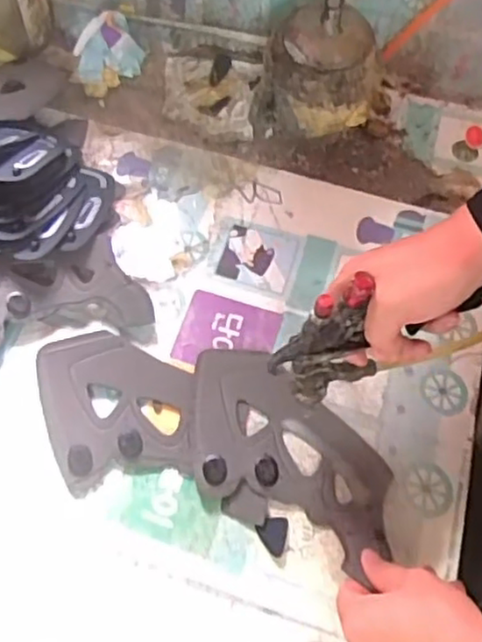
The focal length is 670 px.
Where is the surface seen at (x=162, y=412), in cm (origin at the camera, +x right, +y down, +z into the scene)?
(-6.8, 7.6, 58.4)

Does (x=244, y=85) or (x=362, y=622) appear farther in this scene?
(x=244, y=85)

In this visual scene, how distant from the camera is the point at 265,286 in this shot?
2.093 ft

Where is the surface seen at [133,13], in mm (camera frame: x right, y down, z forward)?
(-128, -367, 752)

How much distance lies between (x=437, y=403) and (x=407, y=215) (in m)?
0.19

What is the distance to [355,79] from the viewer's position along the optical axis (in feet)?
2.00

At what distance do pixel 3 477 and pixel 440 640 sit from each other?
34.7cm

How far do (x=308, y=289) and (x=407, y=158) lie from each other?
7.72 inches

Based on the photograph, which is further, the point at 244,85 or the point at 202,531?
the point at 244,85

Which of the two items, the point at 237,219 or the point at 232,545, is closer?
the point at 232,545

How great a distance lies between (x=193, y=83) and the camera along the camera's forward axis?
73.2cm

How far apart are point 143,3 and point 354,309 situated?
50.4 cm

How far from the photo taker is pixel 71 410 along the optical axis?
22.57 inches

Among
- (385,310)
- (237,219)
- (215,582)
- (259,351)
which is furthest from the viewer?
(237,219)

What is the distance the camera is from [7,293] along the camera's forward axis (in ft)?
1.97

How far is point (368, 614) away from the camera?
0.47 metres

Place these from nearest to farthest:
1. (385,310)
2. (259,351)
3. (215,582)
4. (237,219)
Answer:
1. (385,310)
2. (215,582)
3. (259,351)
4. (237,219)

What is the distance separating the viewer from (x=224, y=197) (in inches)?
26.71

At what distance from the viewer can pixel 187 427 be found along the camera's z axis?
0.58 m

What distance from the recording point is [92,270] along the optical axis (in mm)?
618

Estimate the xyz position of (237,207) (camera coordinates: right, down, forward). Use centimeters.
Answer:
(-0.4, -11.7, 67.5)

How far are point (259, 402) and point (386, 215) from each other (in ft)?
0.77

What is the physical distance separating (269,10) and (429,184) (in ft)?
0.86
